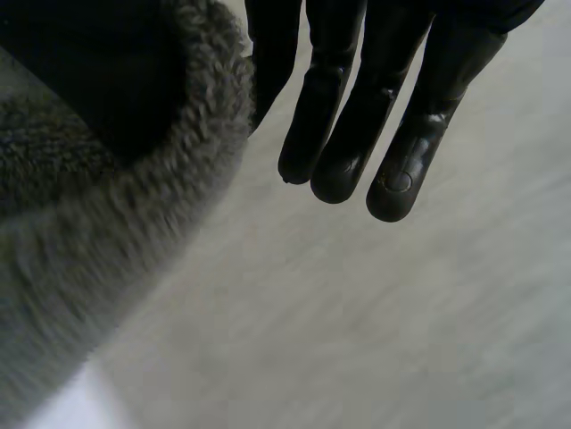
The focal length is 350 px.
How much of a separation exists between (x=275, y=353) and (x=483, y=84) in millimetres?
588

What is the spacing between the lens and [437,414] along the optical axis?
579mm

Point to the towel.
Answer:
[81, 242]

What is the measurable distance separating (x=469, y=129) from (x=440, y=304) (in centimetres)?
30.8

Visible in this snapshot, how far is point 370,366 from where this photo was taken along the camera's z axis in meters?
0.580

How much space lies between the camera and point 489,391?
584 mm

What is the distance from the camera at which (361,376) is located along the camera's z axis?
0.578 m

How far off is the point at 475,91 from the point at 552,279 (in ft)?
1.155

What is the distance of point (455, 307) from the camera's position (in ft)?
1.941

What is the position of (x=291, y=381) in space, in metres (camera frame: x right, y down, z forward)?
(0.015, 0.277, 0.573)

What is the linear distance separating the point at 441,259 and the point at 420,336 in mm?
133

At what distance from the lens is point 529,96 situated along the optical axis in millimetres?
620

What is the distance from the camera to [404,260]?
0.593 meters

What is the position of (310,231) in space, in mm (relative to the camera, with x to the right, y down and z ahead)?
(48, 33, 591)

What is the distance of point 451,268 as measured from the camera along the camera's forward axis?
0.595m
